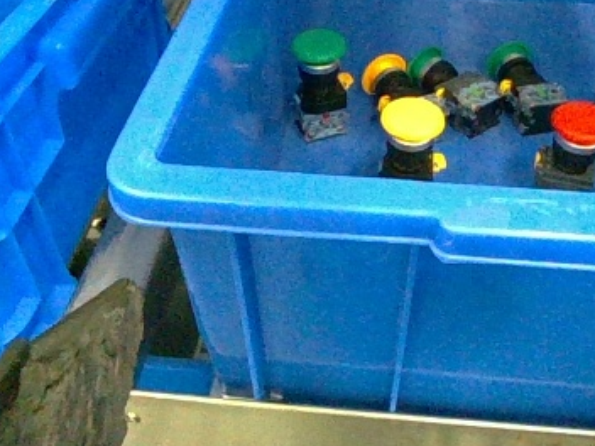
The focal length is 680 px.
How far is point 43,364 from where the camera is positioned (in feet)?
0.277

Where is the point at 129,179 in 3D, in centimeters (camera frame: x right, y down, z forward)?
(-5.7, -1.5, 23.4)

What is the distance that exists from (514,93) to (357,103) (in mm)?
124

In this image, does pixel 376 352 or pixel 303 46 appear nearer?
pixel 376 352

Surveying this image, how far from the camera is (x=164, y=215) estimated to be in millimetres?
234

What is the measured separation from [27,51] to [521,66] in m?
0.367

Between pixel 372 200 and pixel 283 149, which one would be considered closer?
pixel 372 200

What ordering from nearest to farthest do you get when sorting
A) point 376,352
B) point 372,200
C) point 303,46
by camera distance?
1. point 372,200
2. point 376,352
3. point 303,46

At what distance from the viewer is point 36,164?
35.1 centimetres

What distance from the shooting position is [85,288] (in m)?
0.378

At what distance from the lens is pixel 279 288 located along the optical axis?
281 mm

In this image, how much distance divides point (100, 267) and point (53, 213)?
3.8 centimetres

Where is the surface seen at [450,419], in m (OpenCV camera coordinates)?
(0.075, 0.095, 0.331)

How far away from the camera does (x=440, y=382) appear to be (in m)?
0.327

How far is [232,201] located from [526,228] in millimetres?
96

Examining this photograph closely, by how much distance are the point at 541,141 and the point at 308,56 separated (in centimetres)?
19.0

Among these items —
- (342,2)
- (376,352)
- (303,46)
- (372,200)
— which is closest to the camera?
(372,200)

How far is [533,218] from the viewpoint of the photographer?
0.695 feet

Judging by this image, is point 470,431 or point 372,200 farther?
point 470,431

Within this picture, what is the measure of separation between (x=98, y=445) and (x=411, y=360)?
0.777ft

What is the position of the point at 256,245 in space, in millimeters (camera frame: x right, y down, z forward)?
(-15, 8, 258)

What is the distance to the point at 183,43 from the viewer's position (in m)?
0.289

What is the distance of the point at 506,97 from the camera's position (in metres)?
0.510
